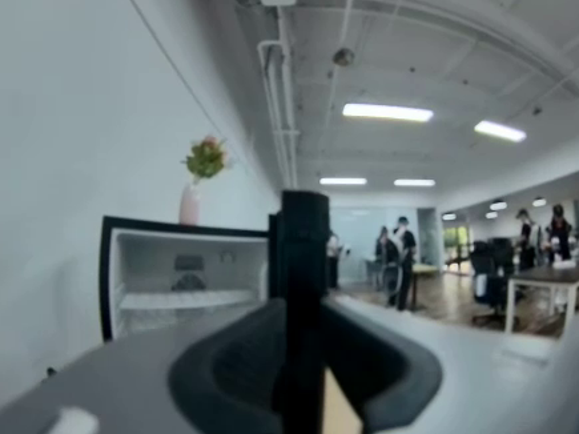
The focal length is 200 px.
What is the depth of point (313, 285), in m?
0.104
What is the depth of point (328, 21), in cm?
190.4
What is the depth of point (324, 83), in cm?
288.3
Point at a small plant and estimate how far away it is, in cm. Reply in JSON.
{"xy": [208, 159], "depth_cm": 56.2}
